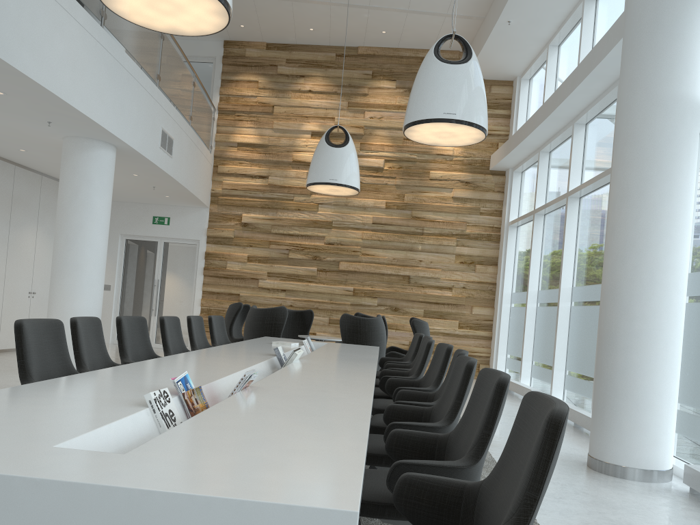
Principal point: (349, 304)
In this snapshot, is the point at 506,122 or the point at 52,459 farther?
the point at 506,122

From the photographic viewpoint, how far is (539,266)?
10.5 metres

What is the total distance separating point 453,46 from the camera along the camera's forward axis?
1234cm

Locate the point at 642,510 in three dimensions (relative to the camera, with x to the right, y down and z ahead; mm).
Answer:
(1974, 1394, 4094)

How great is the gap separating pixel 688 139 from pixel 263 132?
31.0 ft

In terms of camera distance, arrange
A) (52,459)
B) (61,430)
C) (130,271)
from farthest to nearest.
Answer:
(130,271) → (61,430) → (52,459)

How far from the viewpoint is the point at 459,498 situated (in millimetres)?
2044

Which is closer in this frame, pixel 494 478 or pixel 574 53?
pixel 494 478

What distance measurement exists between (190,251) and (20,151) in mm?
4525

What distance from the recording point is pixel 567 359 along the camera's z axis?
884cm

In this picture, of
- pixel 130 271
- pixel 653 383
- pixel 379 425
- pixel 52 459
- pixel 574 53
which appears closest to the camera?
pixel 52 459

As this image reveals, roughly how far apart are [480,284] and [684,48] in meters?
7.63

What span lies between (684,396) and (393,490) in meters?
4.33

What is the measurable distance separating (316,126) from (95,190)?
5969 millimetres

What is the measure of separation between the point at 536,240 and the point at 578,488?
21.8 ft

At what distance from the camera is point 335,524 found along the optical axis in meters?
1.34

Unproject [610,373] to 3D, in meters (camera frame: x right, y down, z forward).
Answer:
(2.19, 0.58, 5.09)

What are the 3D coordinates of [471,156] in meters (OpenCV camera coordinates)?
(2.49, -3.05, 12.45)

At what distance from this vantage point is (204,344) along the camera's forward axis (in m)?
6.77

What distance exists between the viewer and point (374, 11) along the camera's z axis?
36.7 ft

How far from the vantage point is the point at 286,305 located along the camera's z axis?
12734 mm

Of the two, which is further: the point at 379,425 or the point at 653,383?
the point at 653,383

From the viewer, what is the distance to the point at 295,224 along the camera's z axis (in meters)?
12.7
